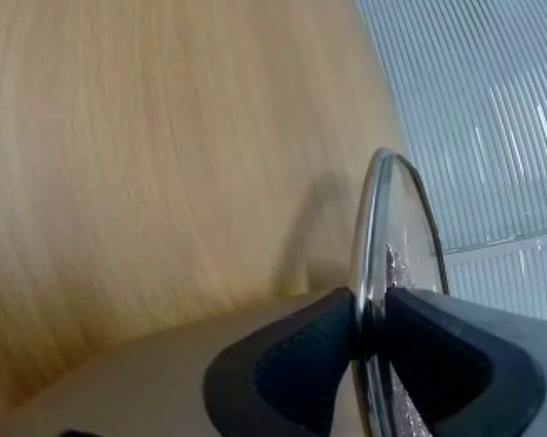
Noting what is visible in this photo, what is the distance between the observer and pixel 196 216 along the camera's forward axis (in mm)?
116

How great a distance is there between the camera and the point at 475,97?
506 mm

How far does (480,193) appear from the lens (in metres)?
0.546

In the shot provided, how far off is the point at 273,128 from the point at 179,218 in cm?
9.1

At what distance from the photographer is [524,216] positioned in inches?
18.64

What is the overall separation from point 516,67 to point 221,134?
83.4 centimetres

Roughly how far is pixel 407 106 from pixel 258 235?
28.97 inches

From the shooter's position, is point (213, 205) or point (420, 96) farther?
point (420, 96)

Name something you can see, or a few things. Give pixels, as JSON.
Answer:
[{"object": "lid", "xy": [392, 246]}]

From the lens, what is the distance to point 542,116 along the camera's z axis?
0.388m

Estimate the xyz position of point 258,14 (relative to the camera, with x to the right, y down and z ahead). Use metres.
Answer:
(-0.022, -0.154, 0.163)

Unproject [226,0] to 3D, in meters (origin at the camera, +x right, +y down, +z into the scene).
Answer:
(-0.042, -0.139, 0.137)

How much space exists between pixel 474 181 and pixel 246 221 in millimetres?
711

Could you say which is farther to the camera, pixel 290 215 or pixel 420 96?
pixel 420 96

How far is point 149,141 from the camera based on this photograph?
101 mm

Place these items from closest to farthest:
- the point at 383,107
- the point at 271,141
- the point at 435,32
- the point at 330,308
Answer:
1. the point at 330,308
2. the point at 271,141
3. the point at 383,107
4. the point at 435,32

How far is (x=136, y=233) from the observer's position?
95 mm

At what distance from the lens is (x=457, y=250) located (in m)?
0.613
